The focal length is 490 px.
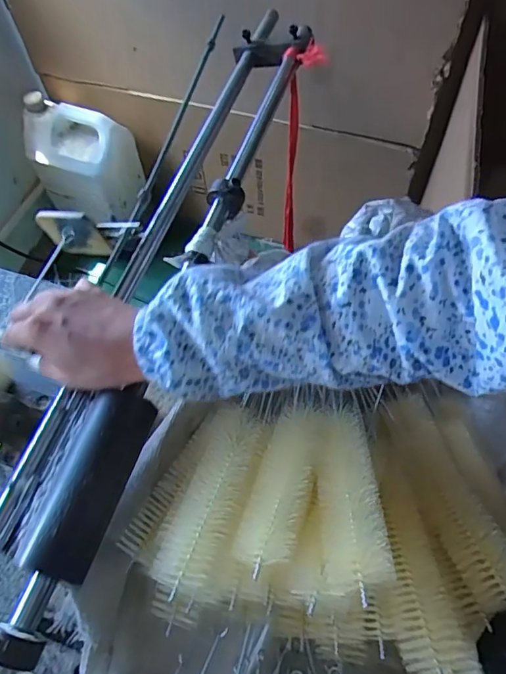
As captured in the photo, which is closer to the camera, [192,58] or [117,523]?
[117,523]

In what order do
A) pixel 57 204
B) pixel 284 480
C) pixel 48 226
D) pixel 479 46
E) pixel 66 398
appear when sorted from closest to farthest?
pixel 284 480, pixel 66 398, pixel 48 226, pixel 479 46, pixel 57 204

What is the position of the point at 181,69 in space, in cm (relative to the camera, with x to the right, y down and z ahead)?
(-13.6, -51.1, 93.9)

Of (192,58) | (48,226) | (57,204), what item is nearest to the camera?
(48,226)

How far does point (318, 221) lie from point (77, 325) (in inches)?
34.45

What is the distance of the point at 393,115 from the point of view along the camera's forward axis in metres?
0.864

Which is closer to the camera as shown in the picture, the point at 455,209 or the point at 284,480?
the point at 455,209

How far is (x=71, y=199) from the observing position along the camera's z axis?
114.5 centimetres

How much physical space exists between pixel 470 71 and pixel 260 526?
32.22 inches

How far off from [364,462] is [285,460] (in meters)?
0.050

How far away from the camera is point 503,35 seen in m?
0.734

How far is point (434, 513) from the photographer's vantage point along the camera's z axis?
31.6cm

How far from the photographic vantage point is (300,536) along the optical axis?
27.0 cm

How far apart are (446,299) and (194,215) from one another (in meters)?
0.977

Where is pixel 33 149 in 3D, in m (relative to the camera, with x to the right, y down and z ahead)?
(-0.468, -0.400, 1.049)

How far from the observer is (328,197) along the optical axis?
106.0cm

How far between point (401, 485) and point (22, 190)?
1.141m

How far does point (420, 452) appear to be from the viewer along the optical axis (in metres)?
0.349

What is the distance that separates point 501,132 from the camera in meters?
0.854

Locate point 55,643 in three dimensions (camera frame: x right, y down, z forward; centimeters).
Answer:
(-14.7, 22.8, 36.6)

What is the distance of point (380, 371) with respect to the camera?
298 millimetres

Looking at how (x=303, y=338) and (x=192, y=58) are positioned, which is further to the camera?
(x=192, y=58)

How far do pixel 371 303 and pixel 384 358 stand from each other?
3.5cm
